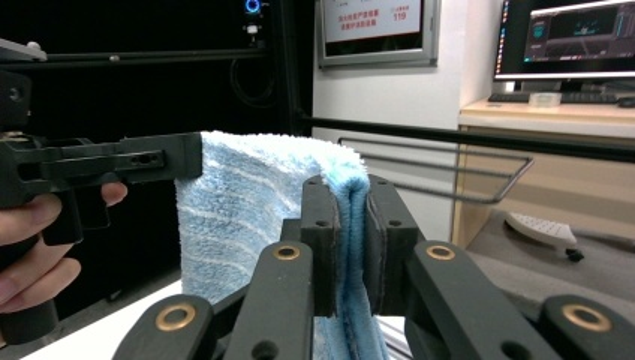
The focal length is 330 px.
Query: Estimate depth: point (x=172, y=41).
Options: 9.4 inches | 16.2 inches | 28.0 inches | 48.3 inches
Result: 48.3 inches
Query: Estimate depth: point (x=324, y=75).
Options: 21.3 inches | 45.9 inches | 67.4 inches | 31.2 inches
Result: 67.4 inches
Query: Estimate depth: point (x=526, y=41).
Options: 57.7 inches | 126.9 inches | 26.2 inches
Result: 57.7 inches
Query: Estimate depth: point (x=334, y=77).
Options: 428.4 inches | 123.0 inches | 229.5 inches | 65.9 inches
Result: 65.9 inches
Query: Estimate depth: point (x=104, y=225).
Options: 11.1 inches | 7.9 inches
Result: 7.9 inches
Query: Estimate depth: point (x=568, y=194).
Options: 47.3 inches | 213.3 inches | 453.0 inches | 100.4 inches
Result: 47.3 inches
